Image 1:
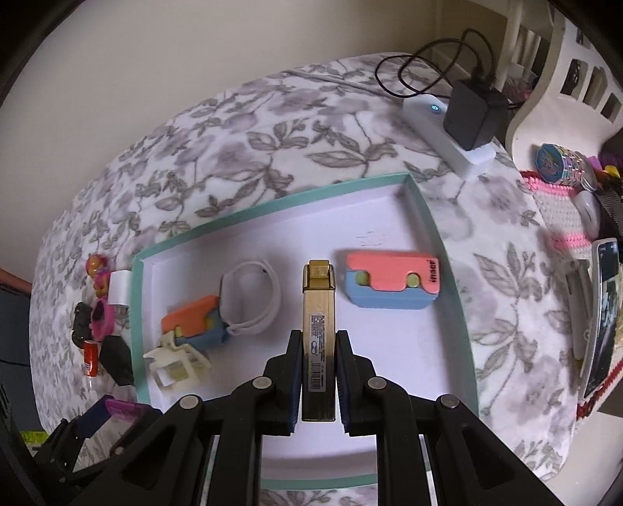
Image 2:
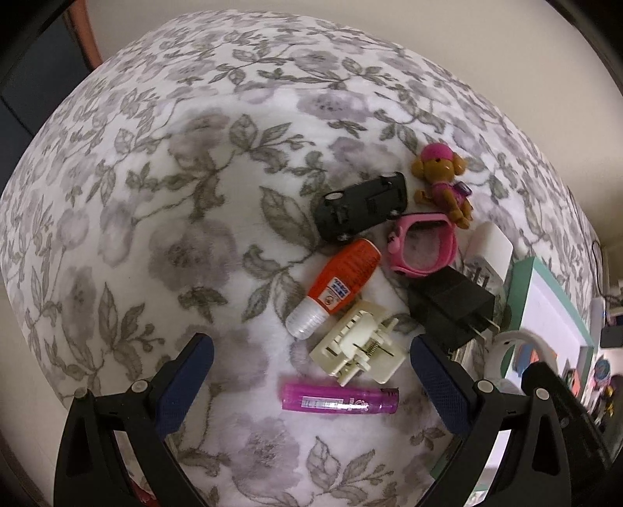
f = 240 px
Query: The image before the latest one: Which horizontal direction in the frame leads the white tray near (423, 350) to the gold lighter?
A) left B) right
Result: A) left
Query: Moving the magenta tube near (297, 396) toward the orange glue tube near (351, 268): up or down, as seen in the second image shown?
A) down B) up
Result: B) up
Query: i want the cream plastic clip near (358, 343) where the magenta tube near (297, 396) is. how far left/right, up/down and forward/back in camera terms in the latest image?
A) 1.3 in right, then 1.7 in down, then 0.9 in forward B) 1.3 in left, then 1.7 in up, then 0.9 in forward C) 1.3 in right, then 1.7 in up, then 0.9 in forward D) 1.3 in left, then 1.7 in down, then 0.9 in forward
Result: D) 1.3 in left, then 1.7 in down, then 0.9 in forward
